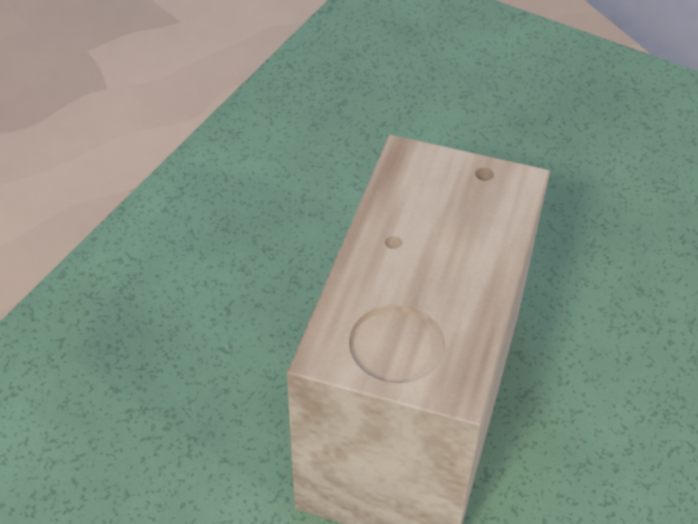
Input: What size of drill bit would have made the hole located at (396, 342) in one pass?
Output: 2.7 cm.
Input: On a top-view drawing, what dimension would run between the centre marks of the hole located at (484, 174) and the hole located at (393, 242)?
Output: 4.2 cm.
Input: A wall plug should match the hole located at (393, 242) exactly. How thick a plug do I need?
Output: 0.5 cm.
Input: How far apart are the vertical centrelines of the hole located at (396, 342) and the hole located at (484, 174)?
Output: 7.3 cm.
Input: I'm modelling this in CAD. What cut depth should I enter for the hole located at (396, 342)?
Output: 0.4 cm.
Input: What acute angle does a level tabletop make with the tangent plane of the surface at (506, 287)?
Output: 0°.
